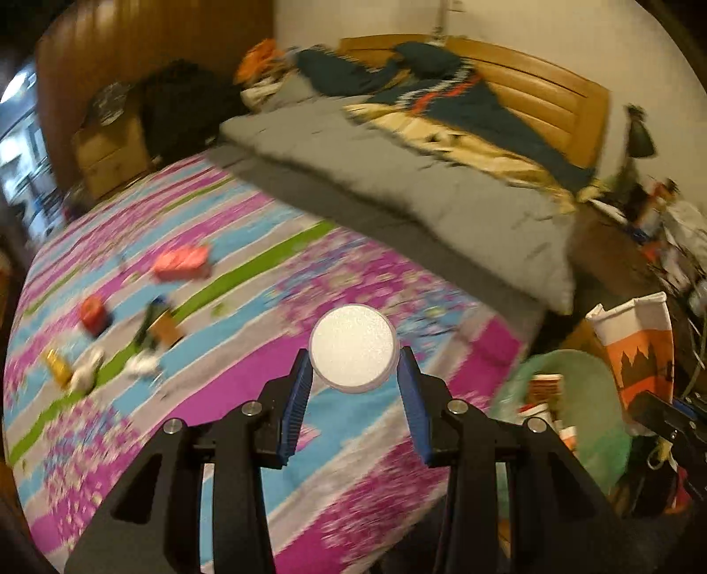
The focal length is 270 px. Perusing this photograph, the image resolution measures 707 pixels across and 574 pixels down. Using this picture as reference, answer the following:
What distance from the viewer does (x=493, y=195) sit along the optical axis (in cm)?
51.6

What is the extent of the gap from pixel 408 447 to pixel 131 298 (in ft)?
1.899

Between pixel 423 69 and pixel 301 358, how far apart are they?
3.983 feet

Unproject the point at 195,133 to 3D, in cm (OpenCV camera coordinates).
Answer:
(-98.7, -97.2, 123.8)

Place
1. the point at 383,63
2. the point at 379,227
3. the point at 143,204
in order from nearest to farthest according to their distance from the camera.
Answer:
the point at 379,227
the point at 143,204
the point at 383,63

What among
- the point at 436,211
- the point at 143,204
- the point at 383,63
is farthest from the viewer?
the point at 383,63

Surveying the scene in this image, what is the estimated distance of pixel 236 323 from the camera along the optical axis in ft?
1.304

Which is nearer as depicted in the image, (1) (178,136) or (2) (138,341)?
(2) (138,341)

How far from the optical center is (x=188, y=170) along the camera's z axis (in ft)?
2.889

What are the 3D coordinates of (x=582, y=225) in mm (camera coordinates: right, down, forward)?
(558, -162, 478)

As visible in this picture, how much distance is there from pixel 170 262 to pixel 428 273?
0.509 meters

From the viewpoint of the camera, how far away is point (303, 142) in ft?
2.487

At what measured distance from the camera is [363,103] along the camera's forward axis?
786 millimetres

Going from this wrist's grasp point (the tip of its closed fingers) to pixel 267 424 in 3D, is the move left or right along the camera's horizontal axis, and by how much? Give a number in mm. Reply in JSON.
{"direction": "left", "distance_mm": 27}

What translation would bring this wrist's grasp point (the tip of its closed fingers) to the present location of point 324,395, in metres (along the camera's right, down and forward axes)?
(-0.040, 0.098, 0.194)

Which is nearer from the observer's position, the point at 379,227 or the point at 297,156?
the point at 379,227

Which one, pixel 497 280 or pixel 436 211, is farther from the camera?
pixel 436 211

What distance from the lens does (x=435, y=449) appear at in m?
0.064

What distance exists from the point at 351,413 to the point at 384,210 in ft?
1.593

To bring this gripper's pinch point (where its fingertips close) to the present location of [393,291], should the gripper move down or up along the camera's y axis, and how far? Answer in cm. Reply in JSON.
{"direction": "up", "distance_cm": 3.5}

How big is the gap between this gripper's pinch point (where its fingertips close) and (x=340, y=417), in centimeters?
21.2

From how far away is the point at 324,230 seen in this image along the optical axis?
57.8 cm

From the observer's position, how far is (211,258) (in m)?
0.506

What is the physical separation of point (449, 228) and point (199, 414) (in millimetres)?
552

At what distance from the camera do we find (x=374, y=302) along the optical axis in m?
0.441

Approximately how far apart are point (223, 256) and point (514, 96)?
121.1cm

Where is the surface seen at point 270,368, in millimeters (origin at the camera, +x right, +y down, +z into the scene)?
(-118, 106, 349)
